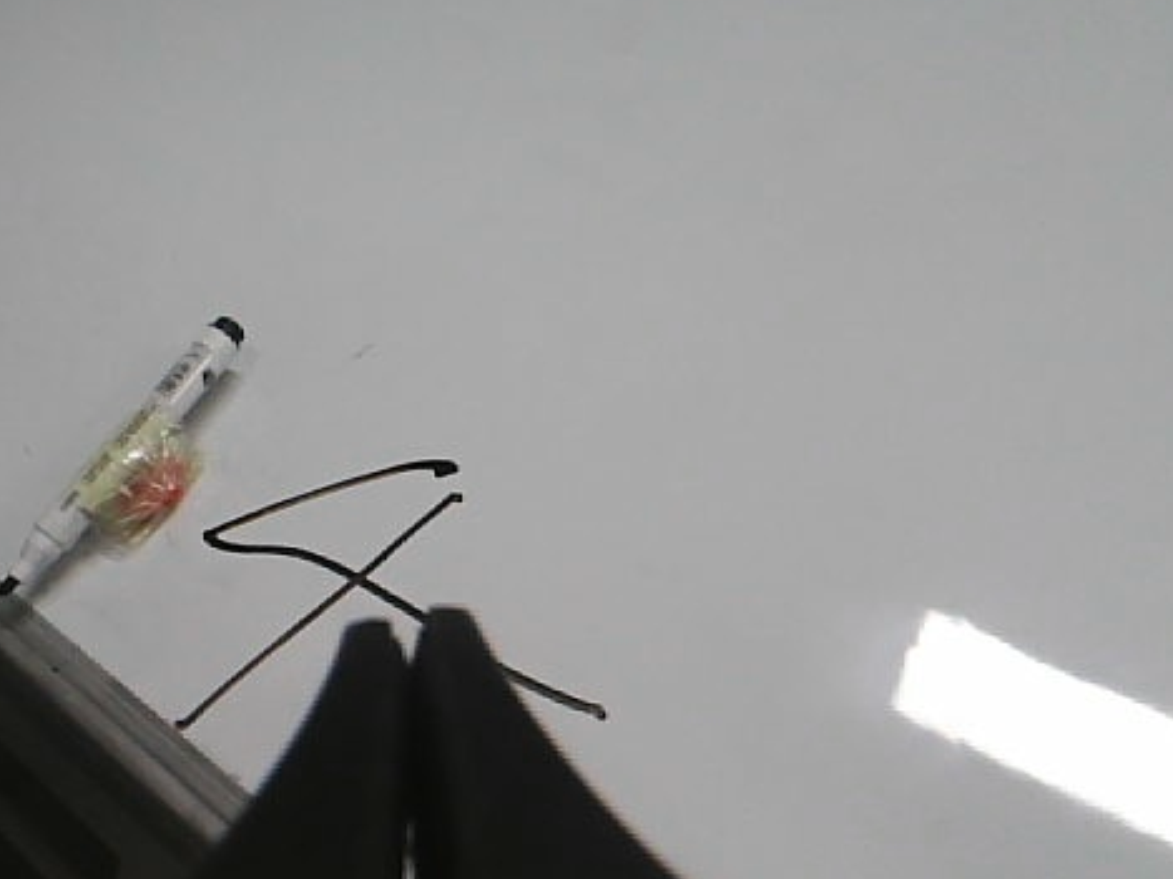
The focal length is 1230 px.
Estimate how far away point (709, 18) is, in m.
0.553
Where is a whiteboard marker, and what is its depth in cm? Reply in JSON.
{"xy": [126, 453], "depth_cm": 44.9}
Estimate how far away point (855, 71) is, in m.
0.508
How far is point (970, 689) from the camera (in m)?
0.345
